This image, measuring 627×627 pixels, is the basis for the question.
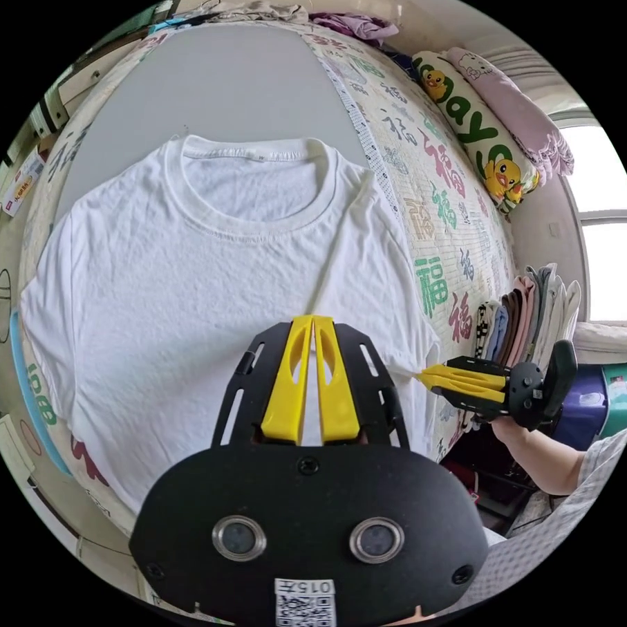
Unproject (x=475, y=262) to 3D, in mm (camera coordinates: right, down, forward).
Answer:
(414, -130, 380)

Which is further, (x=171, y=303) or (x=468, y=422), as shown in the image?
(x=468, y=422)

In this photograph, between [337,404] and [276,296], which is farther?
[276,296]

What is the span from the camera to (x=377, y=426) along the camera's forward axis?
61 mm

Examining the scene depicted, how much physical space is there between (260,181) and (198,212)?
6.9cm

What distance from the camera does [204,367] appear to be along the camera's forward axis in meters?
0.147

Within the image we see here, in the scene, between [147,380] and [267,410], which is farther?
[147,380]

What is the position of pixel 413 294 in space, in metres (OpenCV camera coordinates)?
(0.135, -0.025, 0.241)

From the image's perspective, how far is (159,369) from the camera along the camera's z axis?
0.426 feet

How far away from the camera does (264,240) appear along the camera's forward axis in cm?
16.8

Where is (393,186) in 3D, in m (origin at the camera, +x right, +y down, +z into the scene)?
(0.130, -0.204, 0.258)

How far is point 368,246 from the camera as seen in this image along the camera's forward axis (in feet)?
0.706

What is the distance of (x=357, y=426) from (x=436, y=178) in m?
0.510

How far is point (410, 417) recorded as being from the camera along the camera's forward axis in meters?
0.253

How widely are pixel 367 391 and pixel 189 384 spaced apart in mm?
148

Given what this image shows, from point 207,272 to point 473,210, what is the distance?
685mm

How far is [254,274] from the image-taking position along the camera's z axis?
16.5 centimetres

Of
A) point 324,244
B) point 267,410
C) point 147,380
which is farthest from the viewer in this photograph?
point 324,244

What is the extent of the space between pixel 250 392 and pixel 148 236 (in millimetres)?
164

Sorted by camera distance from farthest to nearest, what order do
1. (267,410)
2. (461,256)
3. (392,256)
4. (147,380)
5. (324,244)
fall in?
(461,256) → (392,256) → (324,244) → (147,380) → (267,410)

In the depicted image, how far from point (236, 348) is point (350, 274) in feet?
0.446

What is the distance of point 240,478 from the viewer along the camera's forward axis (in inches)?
1.61

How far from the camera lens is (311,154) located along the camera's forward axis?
0.180m
